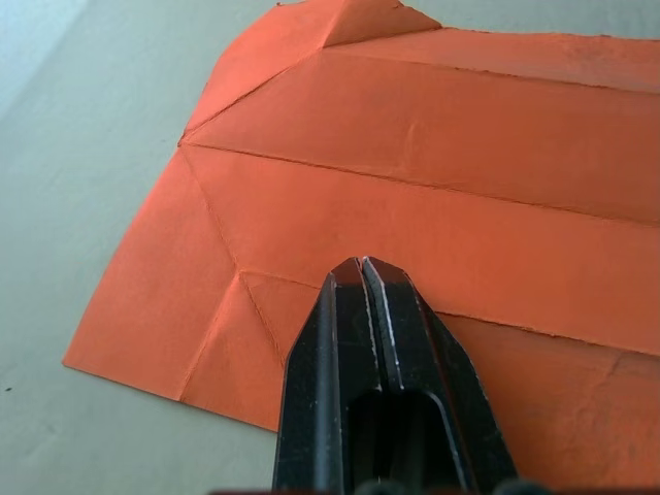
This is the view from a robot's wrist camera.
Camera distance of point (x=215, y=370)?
94 millimeters

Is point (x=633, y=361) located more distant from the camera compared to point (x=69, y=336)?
no

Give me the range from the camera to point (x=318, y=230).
108 millimeters

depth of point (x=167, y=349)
98 millimeters

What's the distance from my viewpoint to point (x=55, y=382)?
98 millimeters

